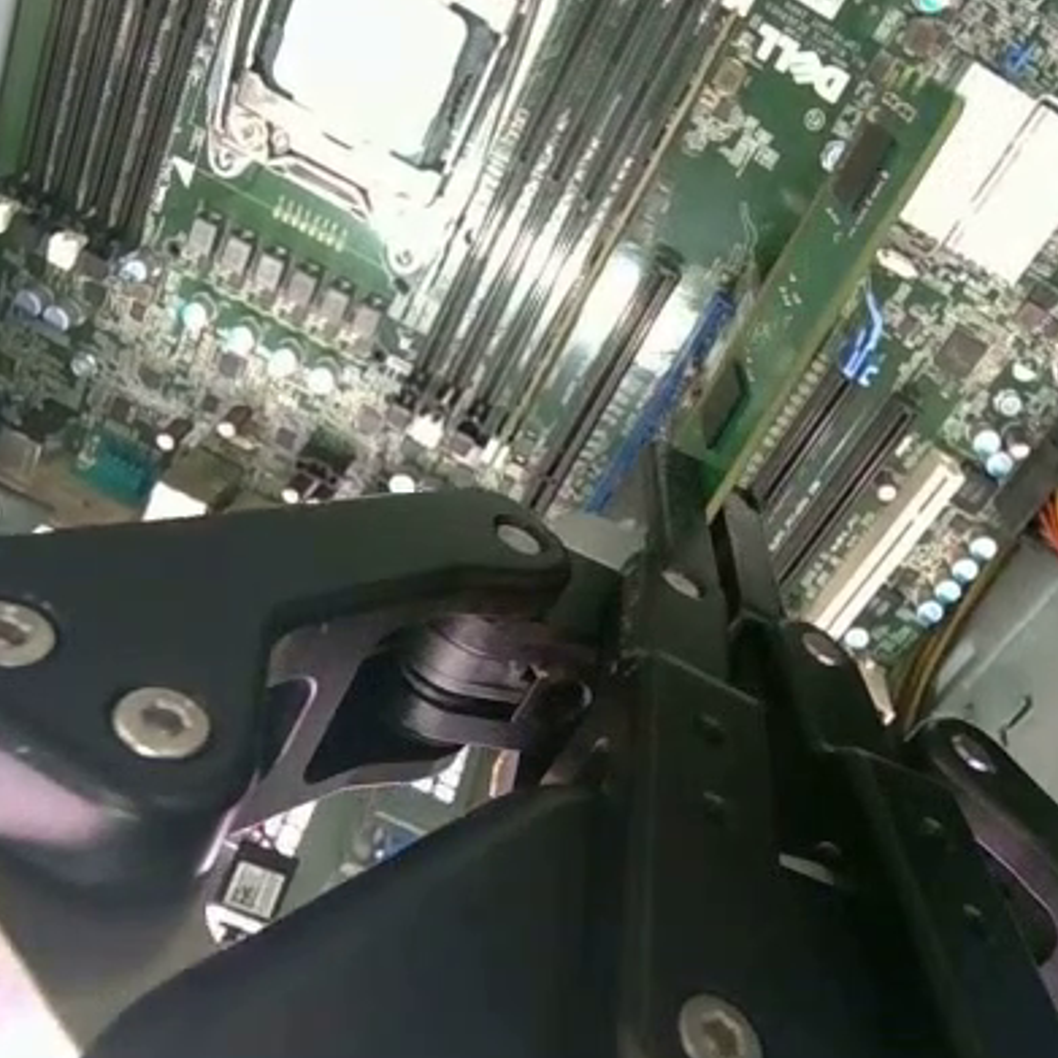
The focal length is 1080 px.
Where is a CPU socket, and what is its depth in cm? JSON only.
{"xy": [380, 79], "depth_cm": 28.1}
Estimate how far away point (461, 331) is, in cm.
32.1
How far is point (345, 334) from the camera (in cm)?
32.4
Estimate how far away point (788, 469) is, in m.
0.331
